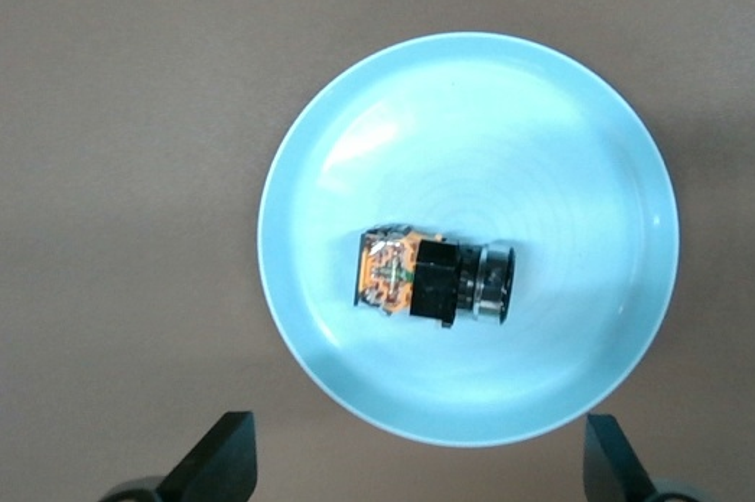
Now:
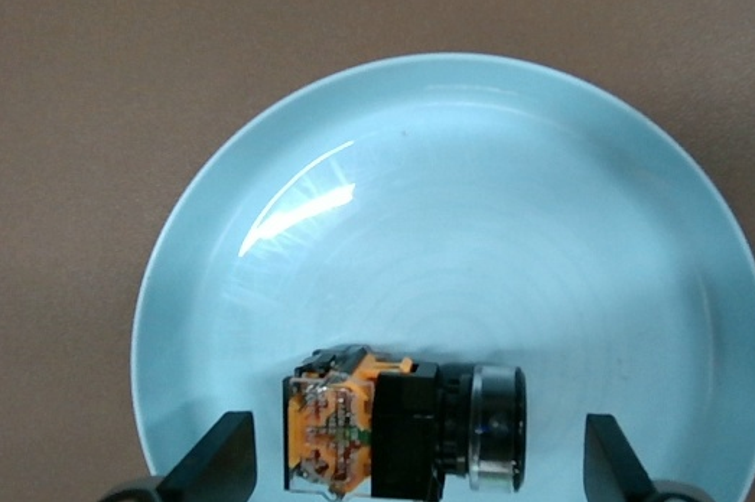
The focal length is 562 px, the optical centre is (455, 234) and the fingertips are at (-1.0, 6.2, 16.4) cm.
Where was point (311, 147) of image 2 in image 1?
[388, 86]
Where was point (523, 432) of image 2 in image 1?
[509, 286]
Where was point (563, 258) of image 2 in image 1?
[551, 182]
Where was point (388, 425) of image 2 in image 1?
[425, 271]
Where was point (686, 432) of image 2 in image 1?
[617, 306]
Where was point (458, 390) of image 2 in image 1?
[471, 256]
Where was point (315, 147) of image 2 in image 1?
[391, 87]
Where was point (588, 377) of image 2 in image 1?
[557, 262]
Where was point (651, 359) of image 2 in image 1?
[601, 256]
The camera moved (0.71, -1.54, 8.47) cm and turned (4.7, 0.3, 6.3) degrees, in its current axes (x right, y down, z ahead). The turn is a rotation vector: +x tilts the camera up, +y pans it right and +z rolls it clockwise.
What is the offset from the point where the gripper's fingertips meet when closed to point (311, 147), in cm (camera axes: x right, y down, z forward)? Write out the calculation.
Match in image 1: (388, 86)
Lens distortion: small
With the camera's turn undone = (388, 86) rotated by (-4.7, -0.3, -6.3) degrees = (373, 142)
Shift in x = 373 - 311 = 62 px
Pixels from centre = 373 - 455 = -82 px
Depth = (focal length * move right - pixels from centre * move ahead) / shift = (562 * 0.71 - (-82) * 8.47) / 62 = (399.02 - (-694.54)) / 62 = 1093.56 / 62 = 17.6 cm
Right of the camera = (x - centre x) * depth / focal length = (311 - 455) * 17.6 / 562 = -4.5 cm
Down from the camera = (y - centre y) * depth / focal length = (147 - 234) * 17.6 / 562 = -2.7 cm
From the fingertips = (right, down, depth) - fingertips = (-4.5, -2.7, 17.6) - (-1.0, 6.2, 16.4) = (-3.5, -8.9, 1.2) cm
Between the fingers? no
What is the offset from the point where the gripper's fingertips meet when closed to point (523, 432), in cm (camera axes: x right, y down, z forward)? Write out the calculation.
Match in image 1: (509, 286)
Lens distortion: small
With the camera's turn undone = (509, 286) rotated by (-4.7, -0.3, -6.3) degrees = (515, 327)
Shift in y = 327 - 432 = -105 px
Pixels from centre = 327 - 234 = 93 px
Depth = (focal length * move down - pixels from centre * move ahead) / shift = (562 * (-1.54) - 93 * 8.47) / (-105) = (-865.48 - 787.71) / (-105) = -1653.19 / (-105) = 15.7 cm
Right of the camera = (x - centre x) * depth / focal length = (523 - 455) * 15.7 / 562 = 1.9 cm
Down from the camera = (y - centre y) * depth / focal length = (432 - 234) * 15.7 / 562 = 5.5 cm
From the fingertips = (right, down, depth) - fingertips = (1.9, 5.5, 15.7) - (-1.0, 6.2, 16.4) = (2.9, -0.7, -0.7) cm
Between the fingers? maybe
